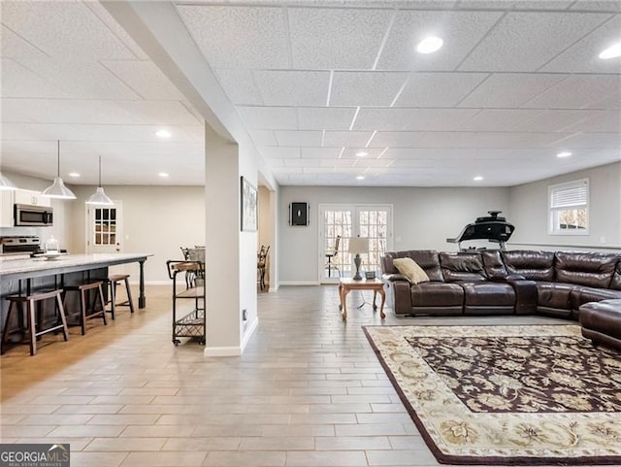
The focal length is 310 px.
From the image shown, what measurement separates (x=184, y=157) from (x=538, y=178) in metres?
7.50

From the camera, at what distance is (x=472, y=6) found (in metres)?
1.70

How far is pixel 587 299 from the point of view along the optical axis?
14.3 feet

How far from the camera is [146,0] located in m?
1.45

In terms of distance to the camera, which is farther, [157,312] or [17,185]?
[17,185]

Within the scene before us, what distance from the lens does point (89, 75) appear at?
2414mm

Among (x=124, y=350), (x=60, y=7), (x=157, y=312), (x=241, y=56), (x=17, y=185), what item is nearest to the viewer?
(x=60, y=7)

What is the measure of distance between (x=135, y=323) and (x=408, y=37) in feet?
15.7

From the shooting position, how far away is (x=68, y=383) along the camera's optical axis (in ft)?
8.74

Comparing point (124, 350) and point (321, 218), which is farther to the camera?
point (321, 218)

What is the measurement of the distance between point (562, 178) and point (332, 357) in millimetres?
6683

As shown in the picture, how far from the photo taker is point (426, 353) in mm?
3254

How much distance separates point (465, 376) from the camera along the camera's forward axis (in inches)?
107

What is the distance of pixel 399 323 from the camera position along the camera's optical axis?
4418 mm

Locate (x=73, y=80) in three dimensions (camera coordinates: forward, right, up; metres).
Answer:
(2.50, -1.93, 1.24)

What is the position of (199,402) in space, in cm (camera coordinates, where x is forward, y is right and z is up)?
(234, -85, -129)

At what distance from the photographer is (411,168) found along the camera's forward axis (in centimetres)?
589

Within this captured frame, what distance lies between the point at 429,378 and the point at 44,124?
487 cm

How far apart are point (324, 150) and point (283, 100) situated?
5.88 ft

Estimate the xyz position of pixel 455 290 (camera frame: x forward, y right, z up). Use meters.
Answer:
(4.84, 2.28, -0.90)

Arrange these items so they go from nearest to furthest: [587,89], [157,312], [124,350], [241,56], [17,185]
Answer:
[241,56]
[587,89]
[124,350]
[157,312]
[17,185]

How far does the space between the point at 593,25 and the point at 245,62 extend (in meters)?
2.22

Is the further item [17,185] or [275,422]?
[17,185]
